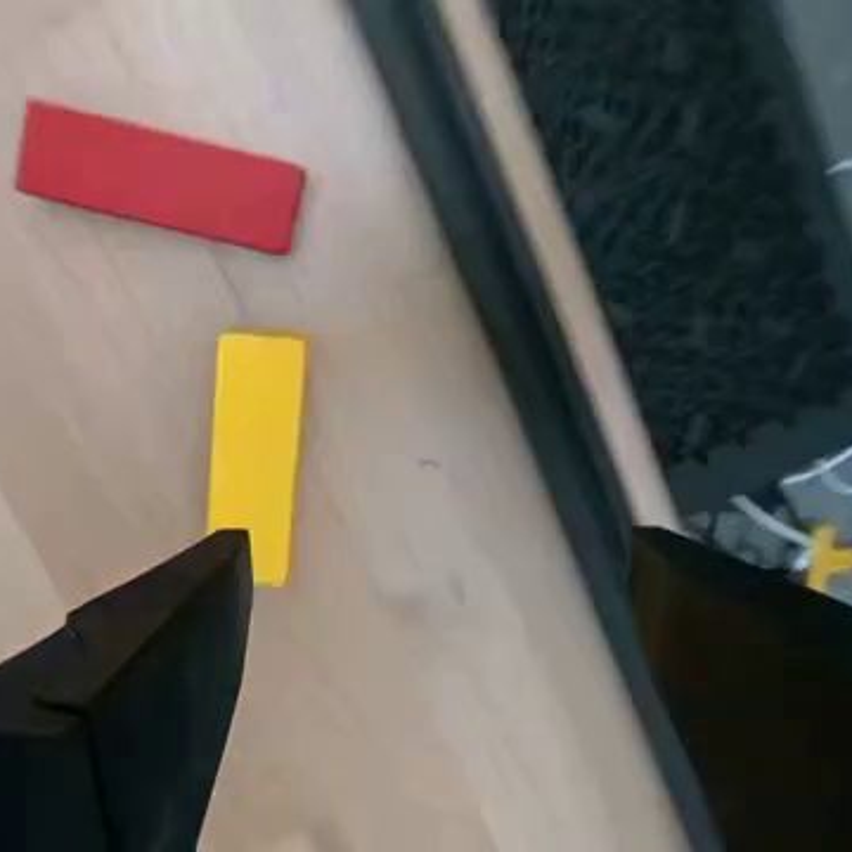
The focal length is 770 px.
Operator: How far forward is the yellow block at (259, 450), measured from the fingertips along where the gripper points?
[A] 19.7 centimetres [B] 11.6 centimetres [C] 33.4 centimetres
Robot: [B]
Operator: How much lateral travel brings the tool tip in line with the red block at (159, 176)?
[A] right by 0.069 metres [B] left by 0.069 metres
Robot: [B]
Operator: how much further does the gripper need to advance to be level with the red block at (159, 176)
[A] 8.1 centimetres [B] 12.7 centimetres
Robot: [B]
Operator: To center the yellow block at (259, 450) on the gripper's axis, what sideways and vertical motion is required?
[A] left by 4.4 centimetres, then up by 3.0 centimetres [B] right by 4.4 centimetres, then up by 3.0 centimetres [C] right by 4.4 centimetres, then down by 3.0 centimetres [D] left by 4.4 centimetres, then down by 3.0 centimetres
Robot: [D]
